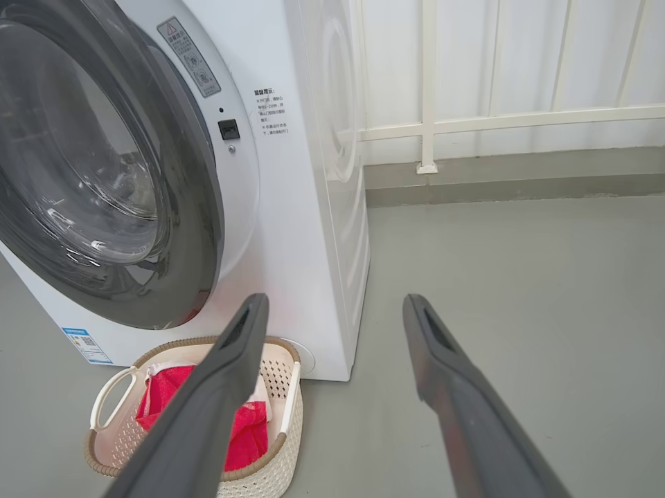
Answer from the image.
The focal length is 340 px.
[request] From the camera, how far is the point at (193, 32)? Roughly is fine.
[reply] Around 0.32m.
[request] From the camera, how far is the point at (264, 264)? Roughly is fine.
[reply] Around 0.45m.
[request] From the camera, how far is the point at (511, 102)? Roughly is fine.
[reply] Around 1.02m.
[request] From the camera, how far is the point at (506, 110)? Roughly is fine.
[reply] Around 1.03m.
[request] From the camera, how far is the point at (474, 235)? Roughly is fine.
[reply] Around 0.90m.
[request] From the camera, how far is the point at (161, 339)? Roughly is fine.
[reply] Around 0.60m.
